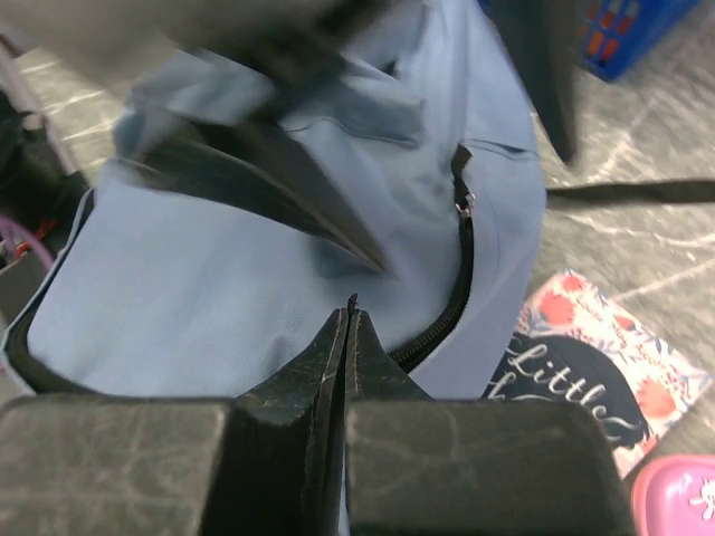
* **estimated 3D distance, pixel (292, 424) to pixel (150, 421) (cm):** 1.4
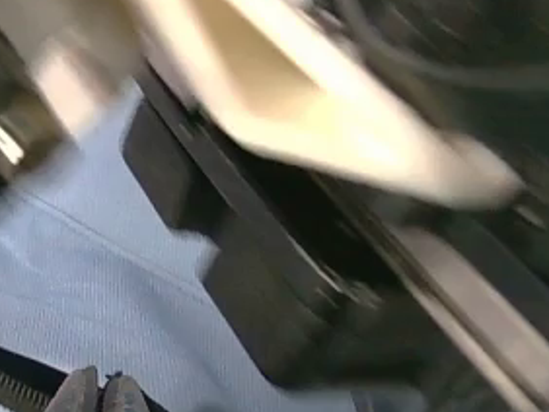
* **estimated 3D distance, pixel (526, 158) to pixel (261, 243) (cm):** 2.8
